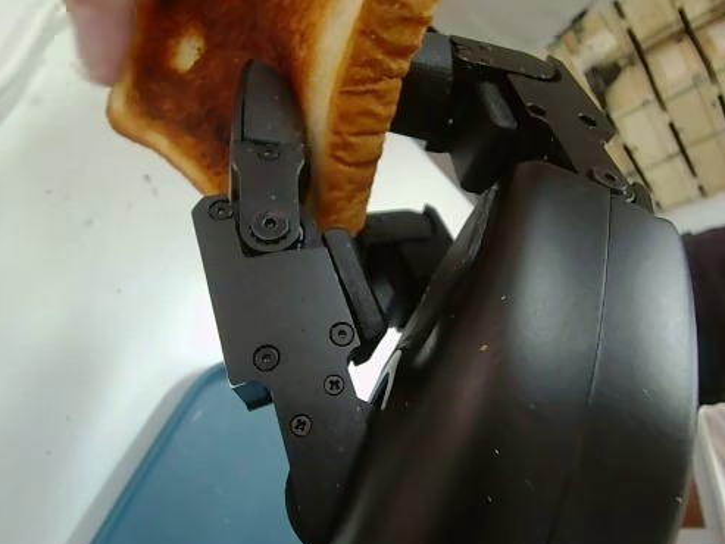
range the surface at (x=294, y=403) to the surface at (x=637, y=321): 0.052 m
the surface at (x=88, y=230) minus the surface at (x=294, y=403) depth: 0.137 m
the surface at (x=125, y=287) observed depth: 0.209 m
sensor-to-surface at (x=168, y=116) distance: 0.115 m
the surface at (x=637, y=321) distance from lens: 0.062 m
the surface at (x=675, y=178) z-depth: 2.517 m
